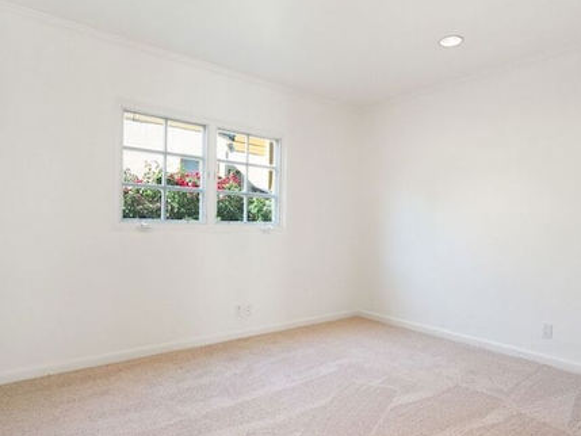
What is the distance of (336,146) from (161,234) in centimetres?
224

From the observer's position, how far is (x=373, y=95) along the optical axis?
14.5ft

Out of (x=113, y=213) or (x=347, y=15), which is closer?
(x=347, y=15)

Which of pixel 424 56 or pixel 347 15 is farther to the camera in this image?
pixel 424 56

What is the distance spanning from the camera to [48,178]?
3137mm

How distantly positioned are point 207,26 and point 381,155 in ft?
7.81

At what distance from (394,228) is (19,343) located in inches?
137

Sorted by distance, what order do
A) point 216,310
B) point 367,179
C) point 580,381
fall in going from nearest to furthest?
point 580,381
point 216,310
point 367,179

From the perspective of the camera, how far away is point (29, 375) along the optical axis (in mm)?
3041

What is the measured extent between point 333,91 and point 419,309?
2.57 m

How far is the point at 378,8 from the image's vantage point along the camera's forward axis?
2.64m

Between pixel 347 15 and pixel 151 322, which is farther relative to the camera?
pixel 151 322

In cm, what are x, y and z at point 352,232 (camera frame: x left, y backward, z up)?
(-80, -484, -18)

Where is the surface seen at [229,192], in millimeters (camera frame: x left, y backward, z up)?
(570, -4003, 241)

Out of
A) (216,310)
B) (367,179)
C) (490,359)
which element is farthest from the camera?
(367,179)

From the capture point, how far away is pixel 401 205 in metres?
4.36

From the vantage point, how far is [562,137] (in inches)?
116

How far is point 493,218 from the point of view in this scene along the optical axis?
342cm

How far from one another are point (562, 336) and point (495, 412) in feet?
3.82

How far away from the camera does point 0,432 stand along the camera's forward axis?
2.30 metres

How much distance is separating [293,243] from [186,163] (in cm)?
136

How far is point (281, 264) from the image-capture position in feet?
13.9

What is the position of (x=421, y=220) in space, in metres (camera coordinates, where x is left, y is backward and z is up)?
(-1.44, -4.12, -0.02)
